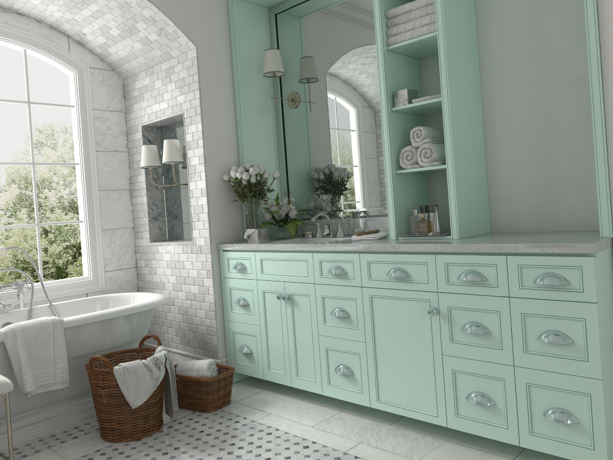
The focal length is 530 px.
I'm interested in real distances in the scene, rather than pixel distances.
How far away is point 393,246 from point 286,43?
2.38m

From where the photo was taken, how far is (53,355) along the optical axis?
3.42 meters

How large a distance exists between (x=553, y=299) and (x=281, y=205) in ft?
7.83

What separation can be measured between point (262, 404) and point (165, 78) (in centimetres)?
281

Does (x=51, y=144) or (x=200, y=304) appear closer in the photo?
(x=200, y=304)

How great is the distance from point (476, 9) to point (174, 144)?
2.56m

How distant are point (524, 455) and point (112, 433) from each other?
8.01 feet

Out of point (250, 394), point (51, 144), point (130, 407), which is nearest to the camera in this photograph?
point (130, 407)

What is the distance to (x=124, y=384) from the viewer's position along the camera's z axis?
3.26 m

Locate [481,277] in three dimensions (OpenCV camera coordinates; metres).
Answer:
(0.92, 0.37, 2.78)

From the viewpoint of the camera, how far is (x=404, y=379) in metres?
3.16

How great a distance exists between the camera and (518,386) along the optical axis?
268 centimetres

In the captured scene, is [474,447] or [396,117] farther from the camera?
[396,117]

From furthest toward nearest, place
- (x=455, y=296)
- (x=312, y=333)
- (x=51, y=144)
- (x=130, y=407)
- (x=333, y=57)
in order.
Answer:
(x=51, y=144) > (x=333, y=57) > (x=312, y=333) > (x=130, y=407) > (x=455, y=296)

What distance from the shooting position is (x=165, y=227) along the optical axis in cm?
505

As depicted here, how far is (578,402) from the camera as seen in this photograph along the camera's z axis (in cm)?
249

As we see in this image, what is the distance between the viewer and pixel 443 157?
11.1ft

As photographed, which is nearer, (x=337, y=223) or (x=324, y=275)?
(x=324, y=275)

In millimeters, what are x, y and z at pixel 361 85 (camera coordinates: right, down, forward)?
(433, -956, 4146)

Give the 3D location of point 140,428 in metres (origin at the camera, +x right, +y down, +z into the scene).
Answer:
(-1.06, 1.40, 3.37)

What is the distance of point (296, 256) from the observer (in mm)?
3729

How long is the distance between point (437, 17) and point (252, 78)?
6.26ft

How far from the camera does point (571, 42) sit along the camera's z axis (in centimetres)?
309
